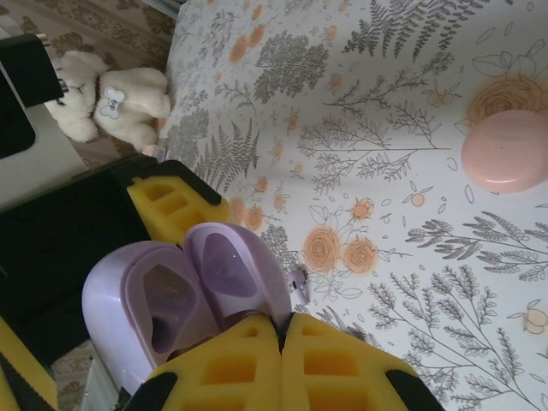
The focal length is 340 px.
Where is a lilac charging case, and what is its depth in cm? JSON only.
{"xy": [128, 308], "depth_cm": 7.4}
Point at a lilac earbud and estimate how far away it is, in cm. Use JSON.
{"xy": [298, 285], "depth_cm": 30.2}
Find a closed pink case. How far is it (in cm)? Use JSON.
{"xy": [507, 152], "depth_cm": 19.0}
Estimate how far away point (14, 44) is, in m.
0.11
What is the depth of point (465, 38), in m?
0.24
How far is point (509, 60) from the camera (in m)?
0.21
